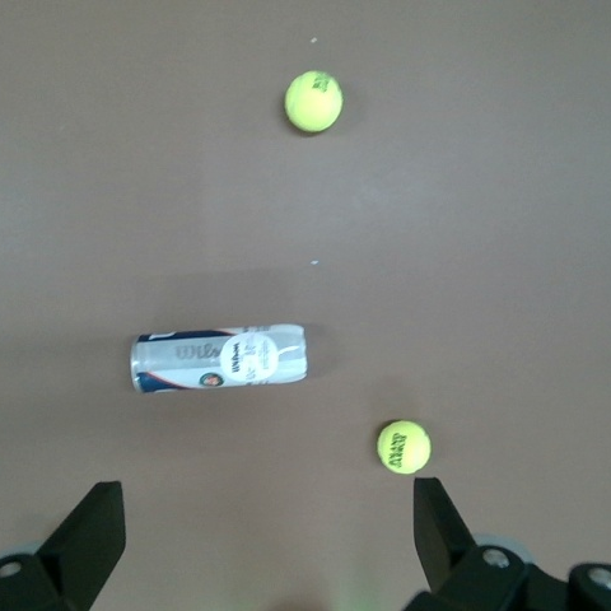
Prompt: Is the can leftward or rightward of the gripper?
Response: Left.

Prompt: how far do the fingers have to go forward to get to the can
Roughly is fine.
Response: ~17 in.

